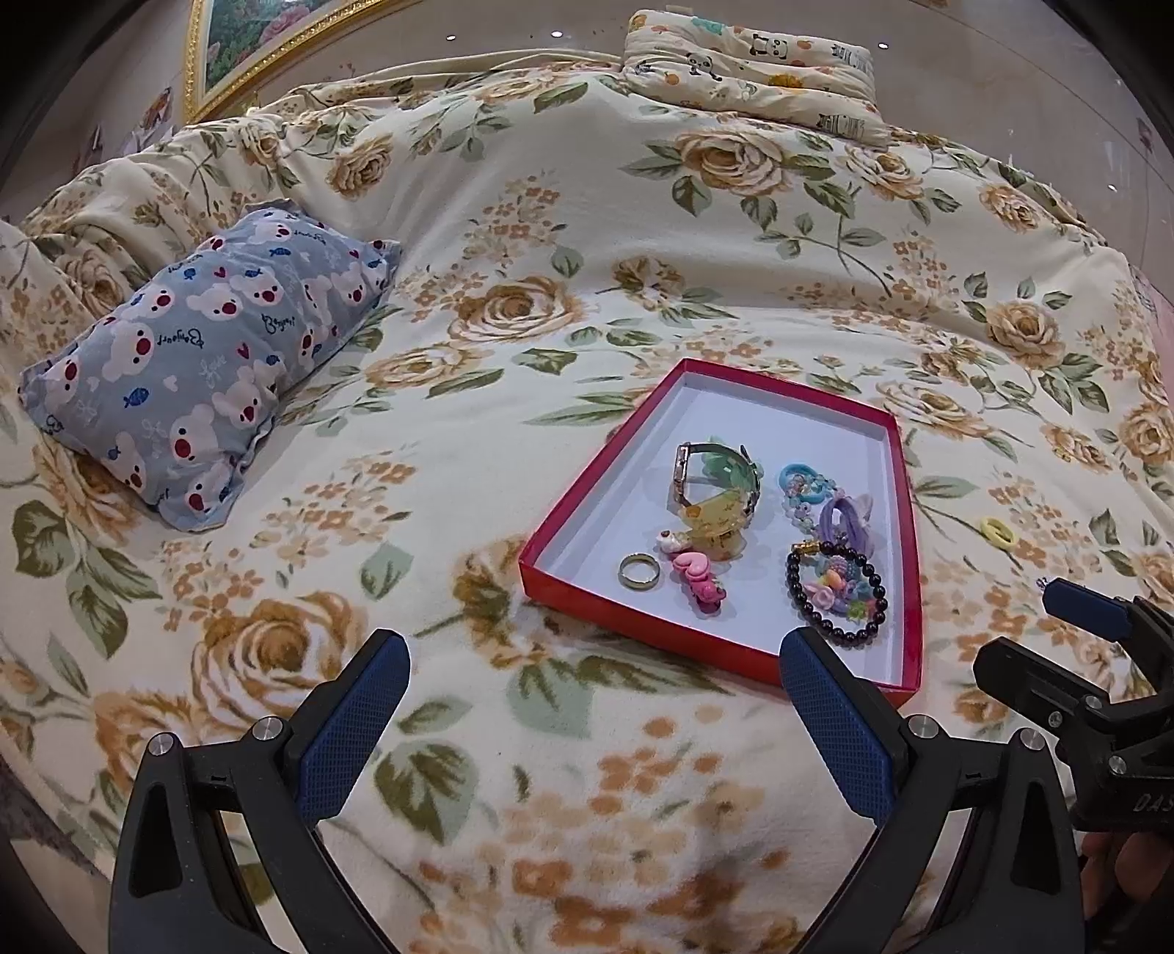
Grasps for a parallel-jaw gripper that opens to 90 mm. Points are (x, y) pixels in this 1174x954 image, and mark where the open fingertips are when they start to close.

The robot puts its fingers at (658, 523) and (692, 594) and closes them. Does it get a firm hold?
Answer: No

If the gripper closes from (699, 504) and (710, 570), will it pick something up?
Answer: Yes

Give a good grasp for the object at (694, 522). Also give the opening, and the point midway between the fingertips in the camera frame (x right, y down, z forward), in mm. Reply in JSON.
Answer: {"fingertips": [[674, 520], [740, 553]], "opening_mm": 47, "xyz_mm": [66, 20, 264]}

